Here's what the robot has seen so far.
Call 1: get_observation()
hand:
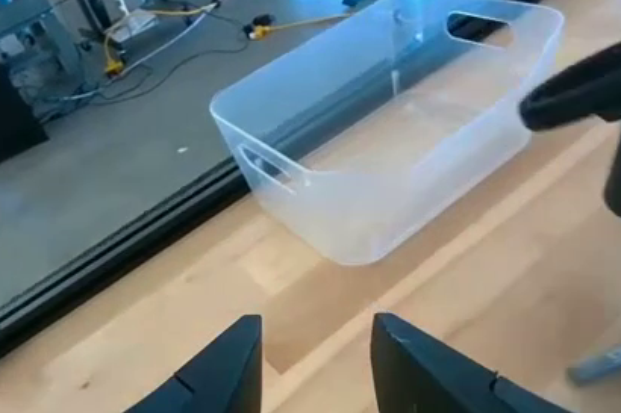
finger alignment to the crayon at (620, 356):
Right: 156 mm, then down: 67 mm.
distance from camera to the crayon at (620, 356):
230 mm.
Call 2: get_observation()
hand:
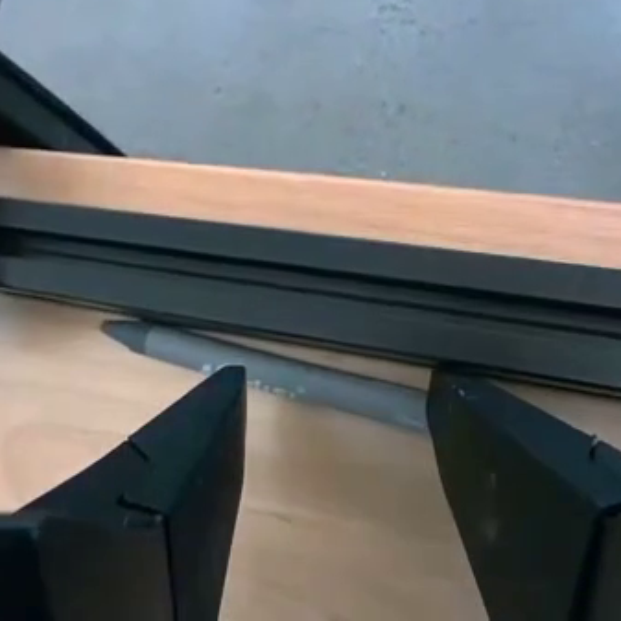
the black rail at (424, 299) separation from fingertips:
24 mm.
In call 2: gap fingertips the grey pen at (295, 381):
16 mm.
